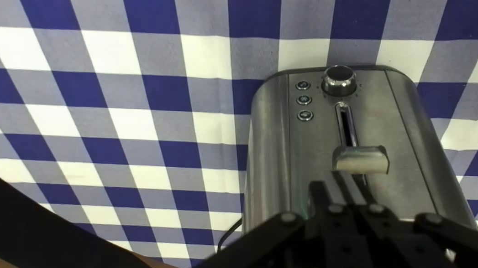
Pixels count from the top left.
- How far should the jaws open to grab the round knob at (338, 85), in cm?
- 2.5 centimetres.
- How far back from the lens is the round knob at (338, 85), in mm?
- 259 millimetres.
